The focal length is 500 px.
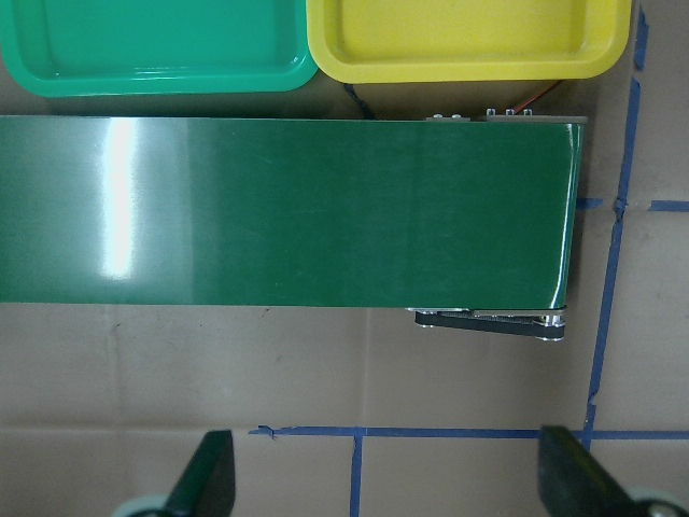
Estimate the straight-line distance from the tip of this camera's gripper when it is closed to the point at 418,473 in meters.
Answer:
0.405

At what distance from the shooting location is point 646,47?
0.434m

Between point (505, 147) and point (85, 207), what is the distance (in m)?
0.328

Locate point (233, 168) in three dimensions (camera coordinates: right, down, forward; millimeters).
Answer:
(-90, -67, 382)

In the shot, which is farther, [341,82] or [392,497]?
[392,497]

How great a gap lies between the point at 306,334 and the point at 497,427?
220 mm

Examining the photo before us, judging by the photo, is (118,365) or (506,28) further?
(118,365)

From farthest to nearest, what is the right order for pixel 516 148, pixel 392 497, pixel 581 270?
1. pixel 392 497
2. pixel 581 270
3. pixel 516 148

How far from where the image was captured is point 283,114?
44.3cm

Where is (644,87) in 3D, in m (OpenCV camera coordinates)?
(0.261, -0.149, 0.441)

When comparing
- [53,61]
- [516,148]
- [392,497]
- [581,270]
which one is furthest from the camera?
[392,497]

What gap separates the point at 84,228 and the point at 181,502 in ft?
1.107

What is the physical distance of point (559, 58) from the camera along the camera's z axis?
417 mm

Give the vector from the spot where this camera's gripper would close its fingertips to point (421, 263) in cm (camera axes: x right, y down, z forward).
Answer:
(4.6, -5.4, 24.0)

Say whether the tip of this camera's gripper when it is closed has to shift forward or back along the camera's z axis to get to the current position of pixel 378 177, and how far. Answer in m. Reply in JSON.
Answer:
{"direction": "forward", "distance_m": 0.225}

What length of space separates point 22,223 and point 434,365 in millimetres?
383

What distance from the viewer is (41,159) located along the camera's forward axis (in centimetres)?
37.7

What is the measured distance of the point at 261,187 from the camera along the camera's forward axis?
386 millimetres

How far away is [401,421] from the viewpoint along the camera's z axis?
51.0cm

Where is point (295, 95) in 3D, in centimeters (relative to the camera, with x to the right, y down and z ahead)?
(-4.9, -14.1, 43.9)

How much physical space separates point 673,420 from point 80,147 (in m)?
0.613

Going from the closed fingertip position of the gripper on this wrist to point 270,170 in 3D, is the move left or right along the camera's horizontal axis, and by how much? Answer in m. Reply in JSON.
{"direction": "left", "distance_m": 0.072}

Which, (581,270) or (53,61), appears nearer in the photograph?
(53,61)

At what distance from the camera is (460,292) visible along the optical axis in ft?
1.328

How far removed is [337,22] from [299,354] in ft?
1.007

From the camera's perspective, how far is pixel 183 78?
407 millimetres

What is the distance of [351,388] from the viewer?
50.1cm
